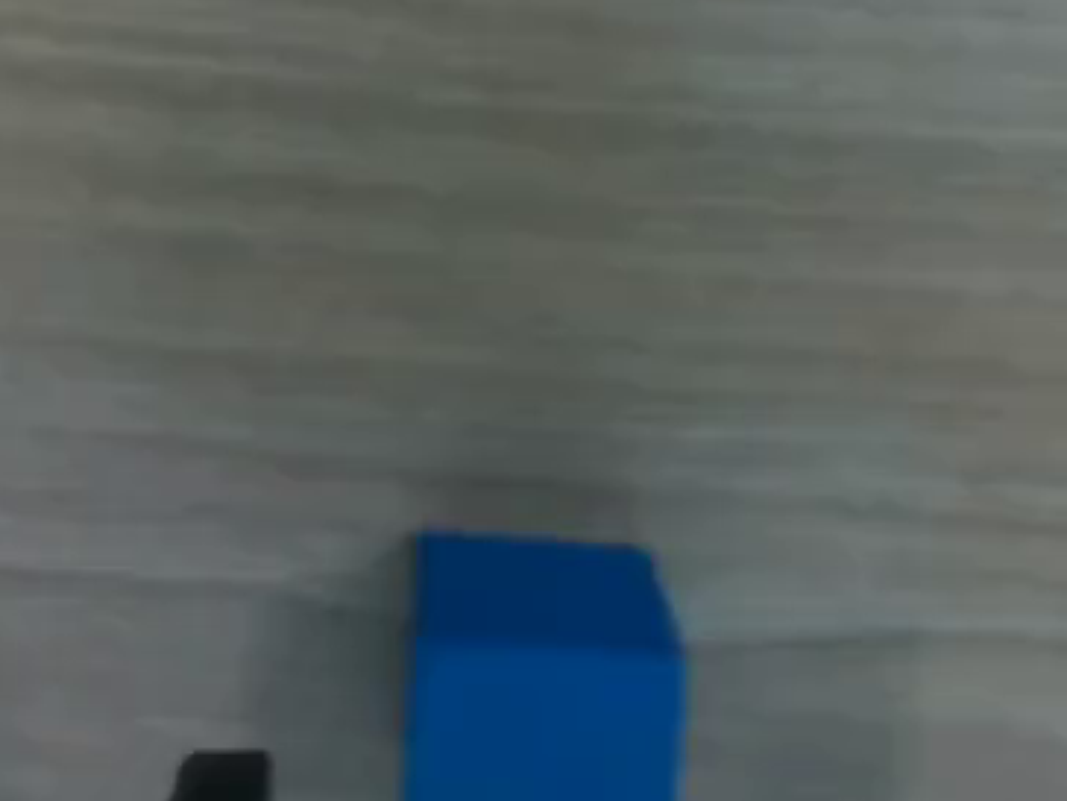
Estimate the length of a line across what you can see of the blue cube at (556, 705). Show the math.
Physical size ≈ 2.5 cm
Edge pixels: (404, 700), (683, 710)
Size in pixels = √((683 - 404)² + (710 - 700)²) = 279 px
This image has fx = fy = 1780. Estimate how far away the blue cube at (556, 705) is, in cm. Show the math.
Depth = focal length · physical size / size in pixels = 1780 · 2.5 / 279 = 15.9 cm
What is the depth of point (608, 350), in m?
0.18
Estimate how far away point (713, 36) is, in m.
0.18
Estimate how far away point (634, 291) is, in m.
0.18
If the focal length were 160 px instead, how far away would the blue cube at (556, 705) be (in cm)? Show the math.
Depth = focal length · physical size / size in pixels = 160 · 2.5 / 279 = 1.4 cm
